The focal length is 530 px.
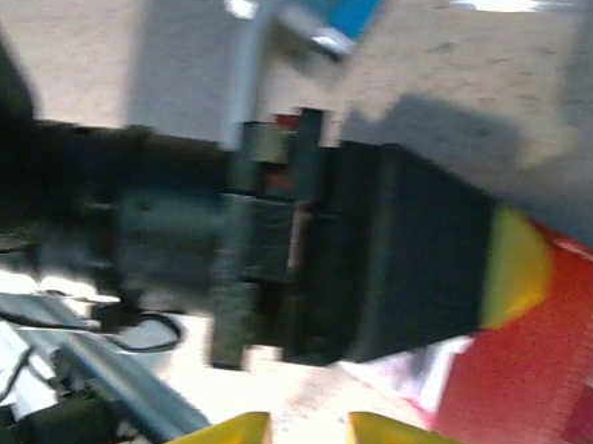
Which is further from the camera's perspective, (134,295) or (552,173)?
(552,173)

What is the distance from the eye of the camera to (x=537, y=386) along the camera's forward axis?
0.191 metres

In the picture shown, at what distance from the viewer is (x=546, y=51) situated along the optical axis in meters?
0.188

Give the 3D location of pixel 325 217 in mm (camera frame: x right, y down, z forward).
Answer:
(8, -1, 144)

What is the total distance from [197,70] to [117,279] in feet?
0.691

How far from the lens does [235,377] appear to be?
0.340m

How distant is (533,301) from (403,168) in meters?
0.058

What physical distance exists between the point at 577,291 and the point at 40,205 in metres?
0.172

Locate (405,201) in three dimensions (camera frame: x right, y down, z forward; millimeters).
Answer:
(29, -5, 139)

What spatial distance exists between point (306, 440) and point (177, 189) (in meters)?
0.209

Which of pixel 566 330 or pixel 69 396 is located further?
pixel 69 396

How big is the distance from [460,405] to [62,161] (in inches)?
6.91

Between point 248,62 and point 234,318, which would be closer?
point 234,318

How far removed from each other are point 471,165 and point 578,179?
4.1cm

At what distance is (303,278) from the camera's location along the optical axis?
0.469ft

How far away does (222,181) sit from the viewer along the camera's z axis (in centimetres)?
14.4

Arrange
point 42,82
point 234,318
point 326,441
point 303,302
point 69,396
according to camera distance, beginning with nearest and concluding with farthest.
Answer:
1. point 234,318
2. point 303,302
3. point 326,441
4. point 42,82
5. point 69,396

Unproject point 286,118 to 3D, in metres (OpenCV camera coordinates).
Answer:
(-0.003, -0.027, 0.138)

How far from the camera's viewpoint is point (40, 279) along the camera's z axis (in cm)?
14.9

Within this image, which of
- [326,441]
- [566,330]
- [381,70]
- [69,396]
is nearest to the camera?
[566,330]

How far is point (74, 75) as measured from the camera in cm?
44.1

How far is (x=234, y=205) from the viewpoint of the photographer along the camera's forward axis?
12.3cm

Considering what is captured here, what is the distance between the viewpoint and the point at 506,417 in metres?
0.200
